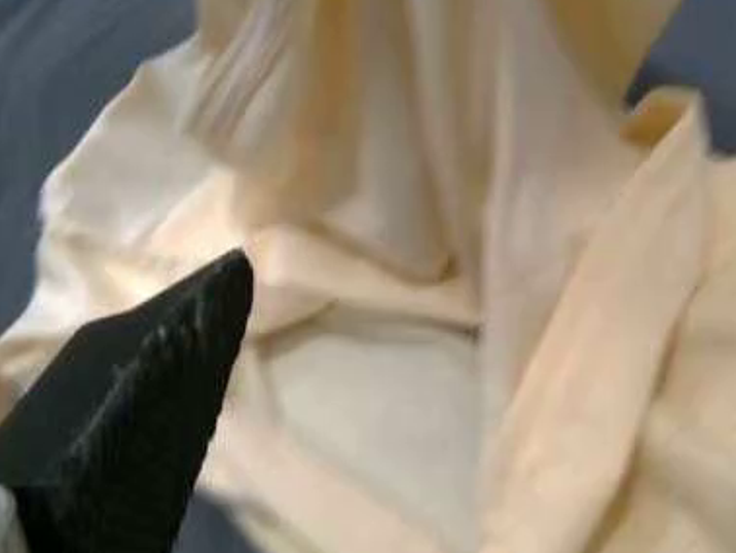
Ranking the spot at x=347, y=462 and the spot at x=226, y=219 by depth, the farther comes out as the spot at x=226, y=219.
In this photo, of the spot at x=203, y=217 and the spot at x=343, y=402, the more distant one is the spot at x=203, y=217.
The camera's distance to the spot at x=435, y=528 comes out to 0.267 m.
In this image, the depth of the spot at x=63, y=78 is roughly 0.509 m.
